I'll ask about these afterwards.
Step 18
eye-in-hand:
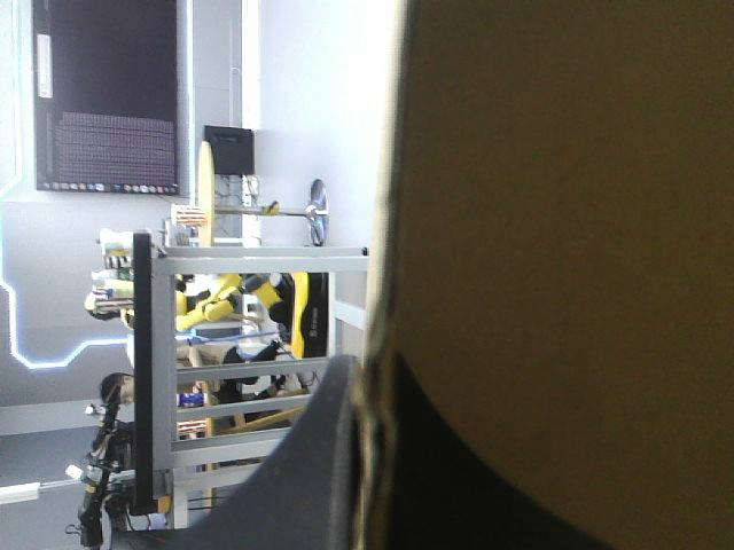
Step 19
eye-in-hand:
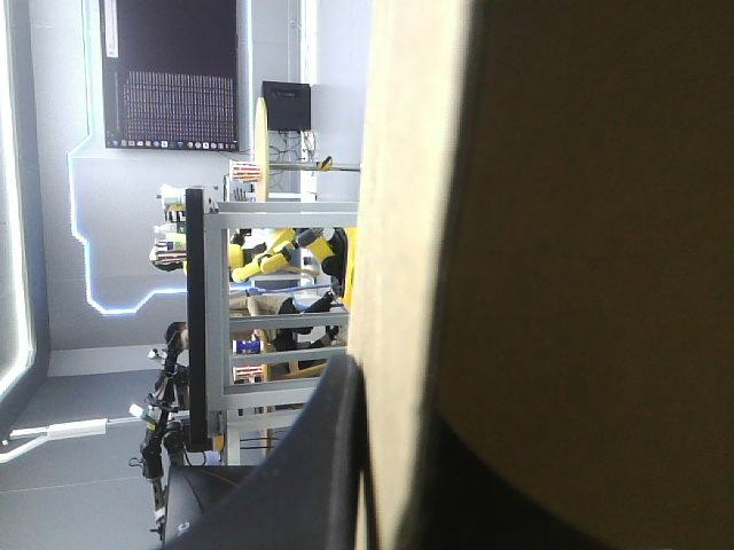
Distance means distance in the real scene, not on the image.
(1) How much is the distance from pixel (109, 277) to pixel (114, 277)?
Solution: Best guess: 0.04 m.
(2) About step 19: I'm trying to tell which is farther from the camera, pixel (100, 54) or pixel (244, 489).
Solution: Probably pixel (100, 54).
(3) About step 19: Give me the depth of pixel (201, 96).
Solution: That's 4.93 m.
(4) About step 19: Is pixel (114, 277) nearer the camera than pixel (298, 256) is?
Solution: no
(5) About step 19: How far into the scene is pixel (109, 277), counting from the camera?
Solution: I'd estimate 5.17 m.
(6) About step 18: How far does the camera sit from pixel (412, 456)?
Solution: 0.08 m from the camera.
